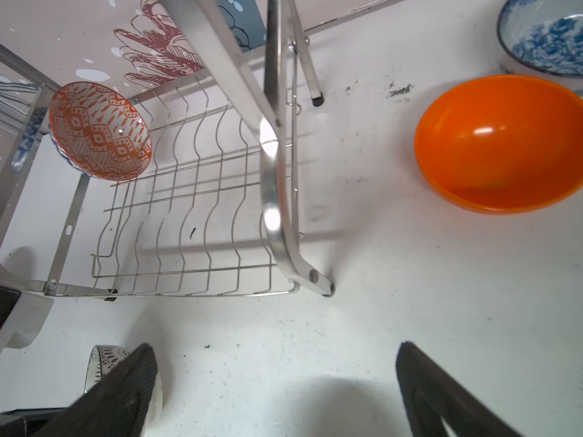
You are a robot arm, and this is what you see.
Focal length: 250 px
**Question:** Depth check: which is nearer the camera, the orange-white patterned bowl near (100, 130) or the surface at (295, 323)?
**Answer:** surface at (295, 323)

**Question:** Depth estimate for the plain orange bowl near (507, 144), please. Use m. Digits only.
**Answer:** 0.226

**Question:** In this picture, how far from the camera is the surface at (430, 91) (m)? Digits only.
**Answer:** 0.287

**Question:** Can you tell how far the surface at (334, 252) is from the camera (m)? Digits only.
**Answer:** 0.264

